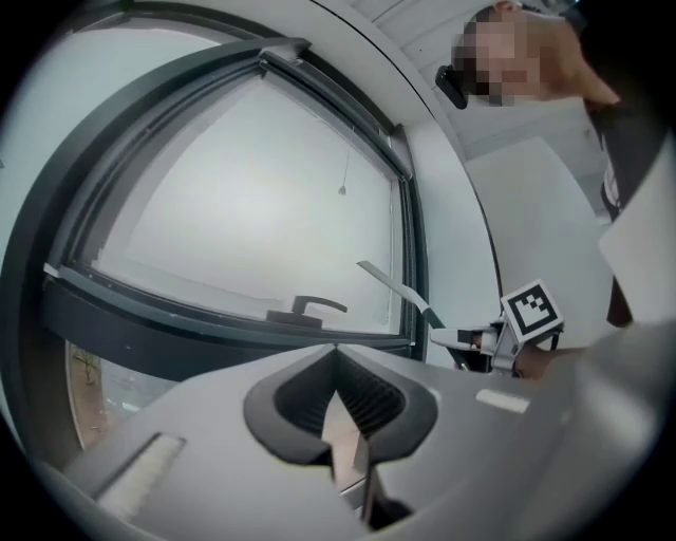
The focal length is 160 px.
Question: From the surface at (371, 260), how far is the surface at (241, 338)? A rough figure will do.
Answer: Approx. 17 inches

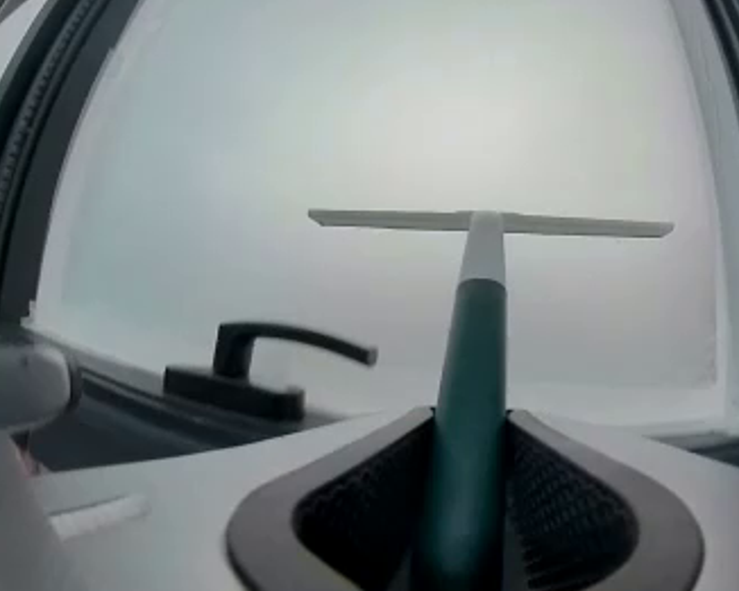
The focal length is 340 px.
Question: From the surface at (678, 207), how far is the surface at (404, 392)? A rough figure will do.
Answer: Approx. 10 inches

